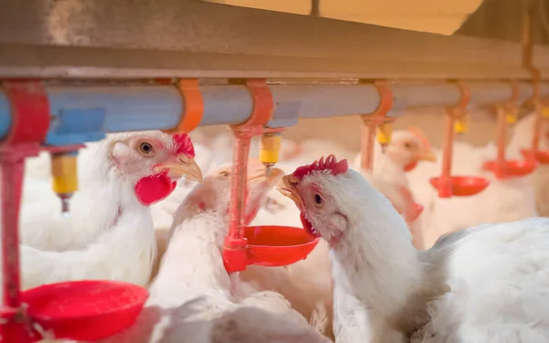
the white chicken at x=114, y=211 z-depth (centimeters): 80.7
